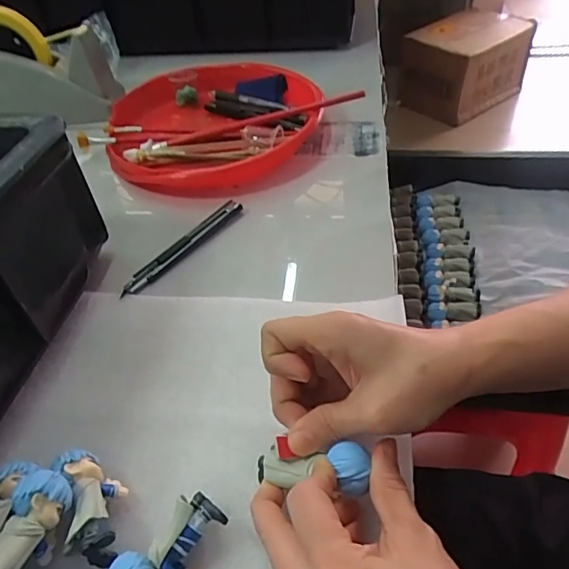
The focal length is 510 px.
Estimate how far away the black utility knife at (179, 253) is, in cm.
43.9
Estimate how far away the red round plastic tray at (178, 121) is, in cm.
58.6
